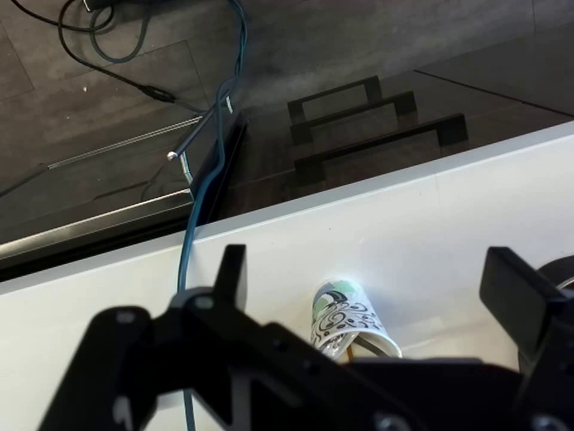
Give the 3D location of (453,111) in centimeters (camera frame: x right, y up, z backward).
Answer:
(21.4, 13.4, -56.8)

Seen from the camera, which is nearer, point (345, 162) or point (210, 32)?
point (345, 162)

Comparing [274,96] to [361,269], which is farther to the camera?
[274,96]

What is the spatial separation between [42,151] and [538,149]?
4.111 feet

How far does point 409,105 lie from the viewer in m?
0.661

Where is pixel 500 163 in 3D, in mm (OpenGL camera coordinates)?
(206, 50, -427)

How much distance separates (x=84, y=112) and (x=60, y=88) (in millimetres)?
86

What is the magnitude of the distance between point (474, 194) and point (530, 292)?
33.3cm

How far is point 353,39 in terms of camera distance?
3.723 ft

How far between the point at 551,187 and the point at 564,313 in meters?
0.375

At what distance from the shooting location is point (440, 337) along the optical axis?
1.704ft

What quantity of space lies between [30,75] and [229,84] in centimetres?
54.2

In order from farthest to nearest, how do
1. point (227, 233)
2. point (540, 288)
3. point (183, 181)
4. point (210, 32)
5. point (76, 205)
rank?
point (210, 32), point (76, 205), point (183, 181), point (227, 233), point (540, 288)

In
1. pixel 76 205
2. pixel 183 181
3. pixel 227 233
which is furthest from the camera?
pixel 76 205

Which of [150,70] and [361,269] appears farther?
[150,70]

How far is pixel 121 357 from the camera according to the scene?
94mm

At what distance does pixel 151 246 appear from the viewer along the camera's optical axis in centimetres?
47.5

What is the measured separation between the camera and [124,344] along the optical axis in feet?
0.322

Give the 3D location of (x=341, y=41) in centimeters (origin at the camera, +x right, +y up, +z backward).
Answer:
(13.9, 45.0, -113.5)

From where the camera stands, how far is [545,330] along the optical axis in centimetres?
12.5

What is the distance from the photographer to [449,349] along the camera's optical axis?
528 millimetres

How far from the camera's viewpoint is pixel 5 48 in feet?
3.751

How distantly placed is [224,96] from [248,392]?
920mm
